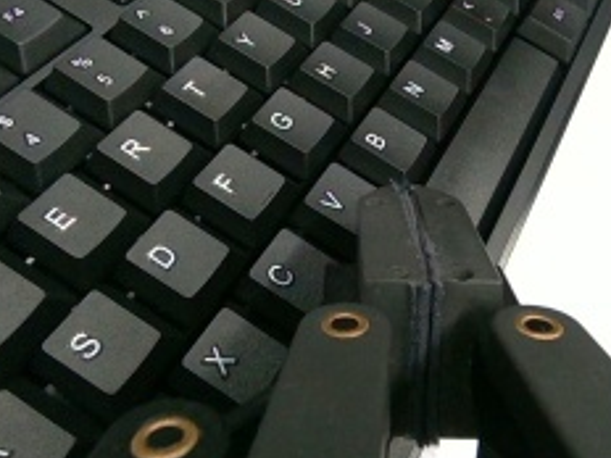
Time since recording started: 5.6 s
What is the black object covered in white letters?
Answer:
It is a computer keyboard.
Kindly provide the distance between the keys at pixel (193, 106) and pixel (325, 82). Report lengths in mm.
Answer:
30 millimeters
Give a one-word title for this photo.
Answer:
Typing
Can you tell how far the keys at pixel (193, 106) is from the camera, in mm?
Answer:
120 millimeters
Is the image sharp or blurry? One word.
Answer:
Blurry
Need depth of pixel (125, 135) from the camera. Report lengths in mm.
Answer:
114 millimeters
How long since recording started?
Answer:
It has been 5.6 s since recording started.
